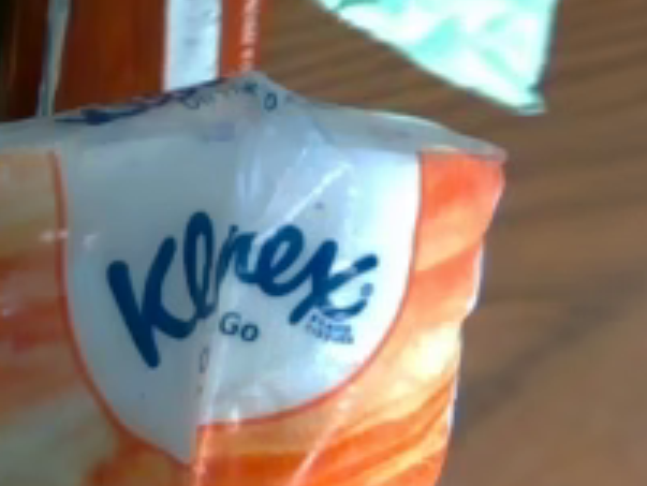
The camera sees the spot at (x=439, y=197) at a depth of 9 centimetres.
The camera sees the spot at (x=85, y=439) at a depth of 8 centimetres.
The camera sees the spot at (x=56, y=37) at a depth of 16 centimetres.
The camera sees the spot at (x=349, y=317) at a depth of 9 centimetres.
